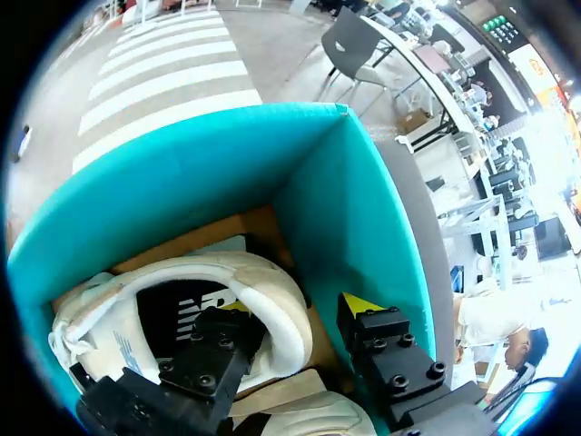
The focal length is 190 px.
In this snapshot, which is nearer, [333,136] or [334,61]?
[333,136]

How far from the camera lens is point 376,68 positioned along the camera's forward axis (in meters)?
1.888

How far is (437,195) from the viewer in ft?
5.698

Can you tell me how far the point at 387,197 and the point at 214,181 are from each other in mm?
78

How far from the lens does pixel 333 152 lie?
87 millimetres

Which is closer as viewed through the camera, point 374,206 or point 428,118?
point 374,206

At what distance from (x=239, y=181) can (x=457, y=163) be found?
6.333 ft

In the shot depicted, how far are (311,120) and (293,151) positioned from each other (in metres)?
0.025

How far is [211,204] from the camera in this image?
11.4 cm

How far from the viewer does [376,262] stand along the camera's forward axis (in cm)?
9.0

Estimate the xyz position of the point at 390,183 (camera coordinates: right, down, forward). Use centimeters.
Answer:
(3.6, -1.6, 7.1)

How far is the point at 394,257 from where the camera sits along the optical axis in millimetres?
79

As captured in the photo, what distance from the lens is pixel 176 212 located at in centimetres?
9.4

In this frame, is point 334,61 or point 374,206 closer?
point 374,206

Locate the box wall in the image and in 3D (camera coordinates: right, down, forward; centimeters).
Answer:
(201,173), at (-4.2, -2.1, 6.9)

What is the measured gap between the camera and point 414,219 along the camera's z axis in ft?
0.959

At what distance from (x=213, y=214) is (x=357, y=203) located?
0.109 m

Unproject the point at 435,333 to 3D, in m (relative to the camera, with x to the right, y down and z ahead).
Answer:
(0.277, 0.232, 0.281)
